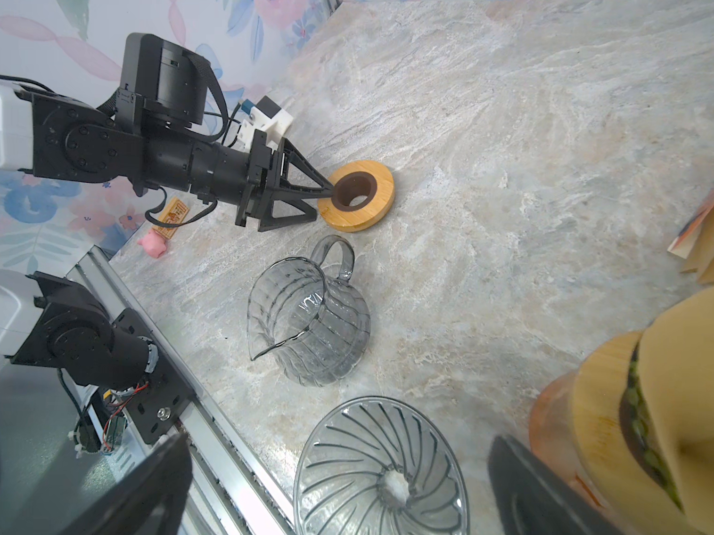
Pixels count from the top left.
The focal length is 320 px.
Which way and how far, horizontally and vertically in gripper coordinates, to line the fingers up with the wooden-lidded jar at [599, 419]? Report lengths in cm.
It's 13.5 cm right and 5.0 cm down.
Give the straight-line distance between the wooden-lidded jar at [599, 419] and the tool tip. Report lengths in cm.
Estimated at 15.2 cm.
